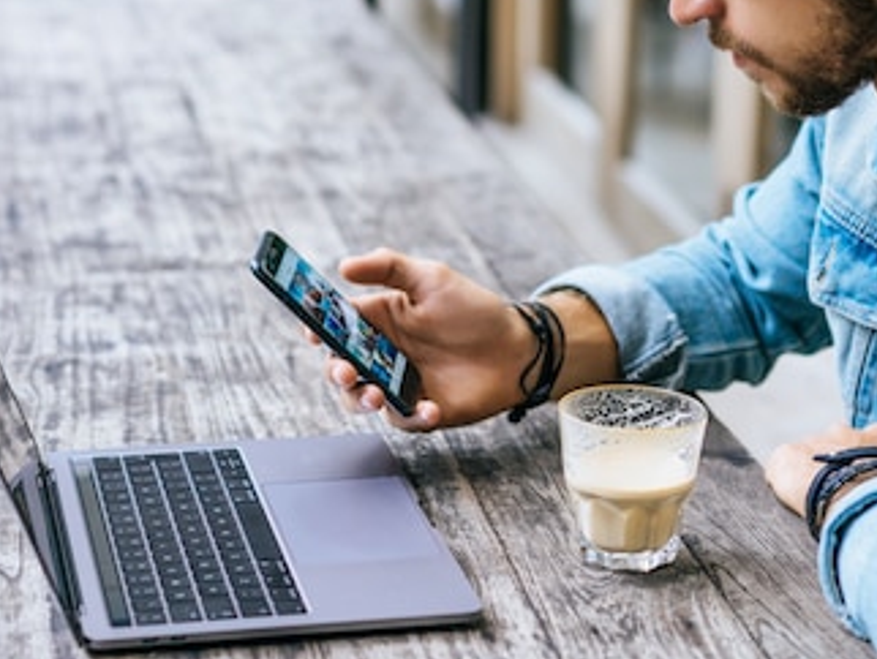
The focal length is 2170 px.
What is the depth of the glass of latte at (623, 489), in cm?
138.3
